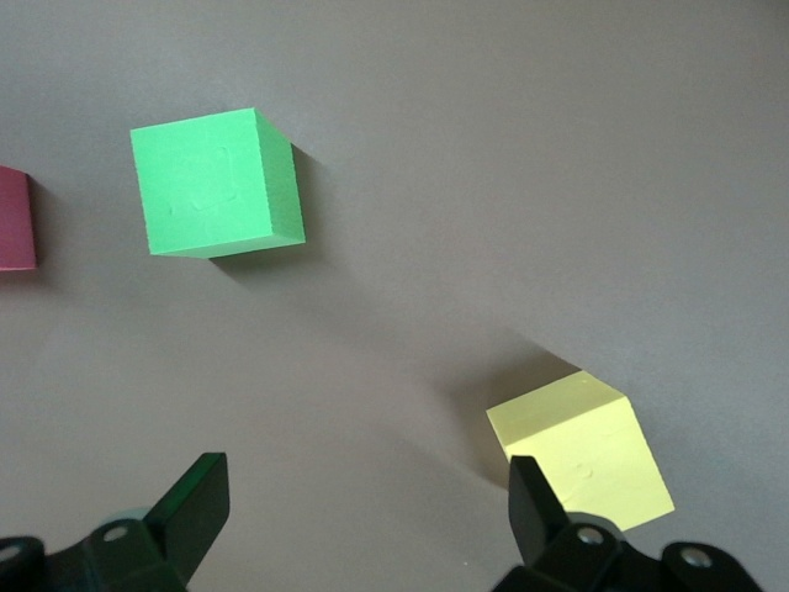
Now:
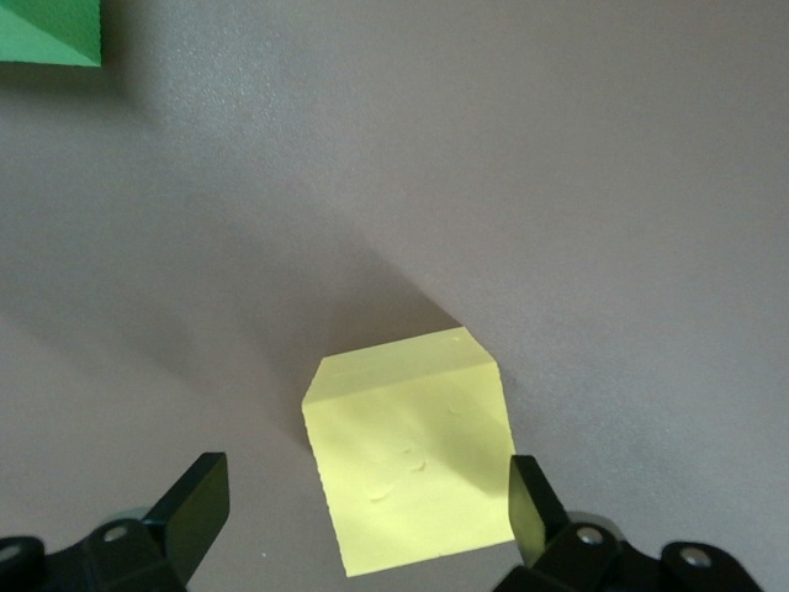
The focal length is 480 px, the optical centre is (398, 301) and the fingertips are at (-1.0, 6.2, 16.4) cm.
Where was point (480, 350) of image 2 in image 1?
[609, 389]
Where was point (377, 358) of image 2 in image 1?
[533, 404]
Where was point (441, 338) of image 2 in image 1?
[574, 382]
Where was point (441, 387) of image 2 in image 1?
[594, 420]
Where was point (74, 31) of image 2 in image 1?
[289, 227]
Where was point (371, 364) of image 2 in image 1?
[532, 410]
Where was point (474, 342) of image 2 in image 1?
[600, 382]
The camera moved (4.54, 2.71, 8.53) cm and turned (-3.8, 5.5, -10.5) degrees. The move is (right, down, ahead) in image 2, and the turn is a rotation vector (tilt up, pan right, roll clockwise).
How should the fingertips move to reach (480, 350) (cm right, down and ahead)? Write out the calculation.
Match in image 1: (609, 389)
Lens distortion: small
Without the rotation = (609, 389) rotated by (3.8, -5.5, 10.5) degrees = (539, 385)
Shift in x = 539 - 480 = 59 px
Pixels from centre = 539 - 398 = 141 px
Depth = (focal length * move right - pixels from centre * move ahead) / shift = (480 * 4.54 - 141 * 8.53) / 59 = (2179.2 - 1202.73) / 59 = 976.47 / 59 = 16.6 cm
Right of the camera = (x - centre x) * depth / focal length = (480 - 398) * 16.6 / 480 = 2.8 cm
Down from the camera = (y - centre y) * depth / focal length = (350 - 301) * 16.6 / 480 = 1.7 cm
From the fingertips = (right, down, depth) - fingertips = (2.8, 1.7, 16.6) - (-1.0, 6.2, 16.4) = (3.8, -4.5, 0.2) cm
Between the fingers? no
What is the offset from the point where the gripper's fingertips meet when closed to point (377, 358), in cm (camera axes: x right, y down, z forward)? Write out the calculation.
Match in image 1: (533, 404)
Lens distortion: small
Without the rotation = (533, 404) rotated by (3.8, -5.5, 10.5) degrees = (466, 387)
Shift in x = 466 - 377 = 89 px
Pixels from centre = 466 - 398 = 68 px
Depth = (focal length * move right - pixels from centre * move ahead) / shift = (480 * 4.54 - 68 * 8.53) / 89 = (2179.2 - 580.04) / 89 = 1599.16 / 89 = 18.0 cm
Right of the camera = (x - centre x) * depth / focal length = (377 - 398) * 18.0 / 480 = -0.8 cm
Down from the camera = (y - centre y) * depth / focal length = (358 - 301) * 18.0 / 480 = 2.1 cm
From the fingertips = (right, down, depth) - fingertips = (-0.8, 2.1, 18.0) - (-1.0, 6.2, 16.4) = (0.2, -4.1, 1.6) cm
Between the fingers? no
